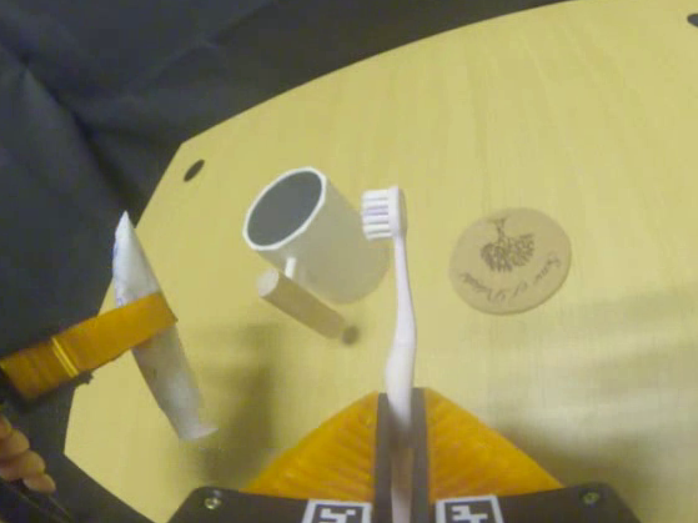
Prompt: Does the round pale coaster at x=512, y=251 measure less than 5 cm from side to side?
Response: No

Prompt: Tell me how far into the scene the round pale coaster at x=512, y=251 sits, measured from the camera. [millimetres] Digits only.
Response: 302

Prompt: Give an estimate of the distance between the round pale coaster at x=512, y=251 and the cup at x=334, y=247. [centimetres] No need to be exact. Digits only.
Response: 14

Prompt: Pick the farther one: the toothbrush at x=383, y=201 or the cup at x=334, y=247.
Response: cup

